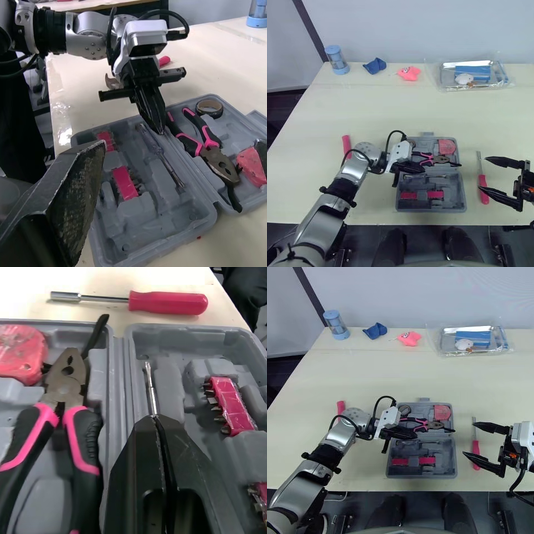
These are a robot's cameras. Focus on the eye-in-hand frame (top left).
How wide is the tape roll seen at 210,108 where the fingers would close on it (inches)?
1.6 in
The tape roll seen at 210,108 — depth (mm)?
348 mm
